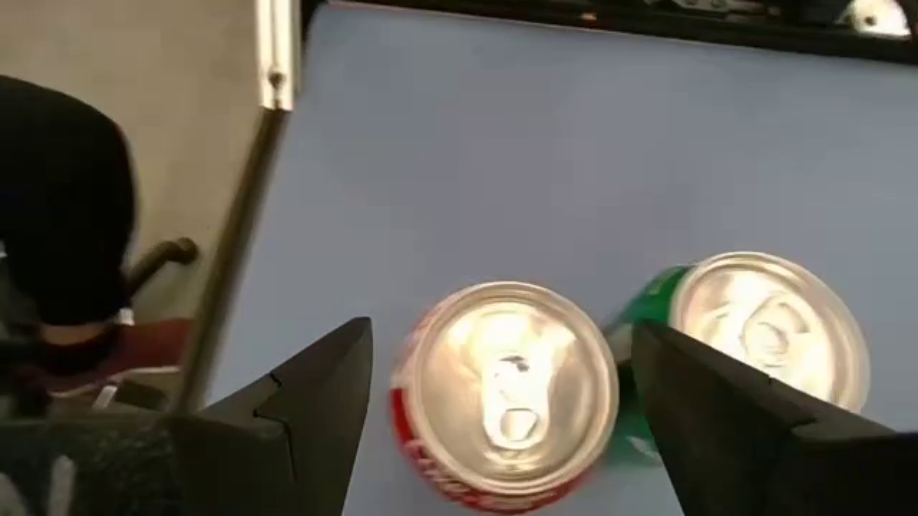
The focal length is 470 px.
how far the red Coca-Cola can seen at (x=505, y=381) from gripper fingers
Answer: 1.2 cm
